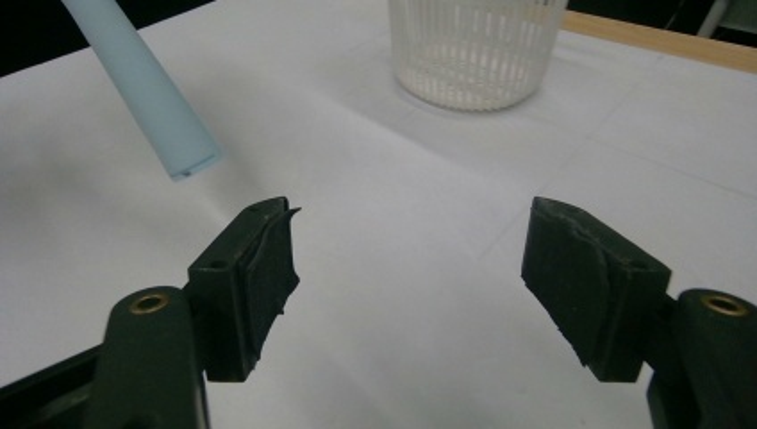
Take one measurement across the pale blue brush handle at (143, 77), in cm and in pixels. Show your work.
Physical size ≈ 2.4 cm
Opposite edges: (120, 92), (161, 67)
Apparent size = √((161 − 120)² + (92 − 67)²) = 48 px
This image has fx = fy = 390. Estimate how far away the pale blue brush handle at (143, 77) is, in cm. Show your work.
Distance from the camera = focal length × physical size / apparent size = 390 × 2.4 / 48 = 19.5 cm
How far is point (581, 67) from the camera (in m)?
0.330
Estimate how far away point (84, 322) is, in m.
0.201
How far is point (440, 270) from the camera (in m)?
0.205
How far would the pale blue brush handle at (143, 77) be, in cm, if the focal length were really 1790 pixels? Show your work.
Distance from the camera = focal length × physical size / apparent size = 1790 × 2.4 / 48 = 89.5 cm
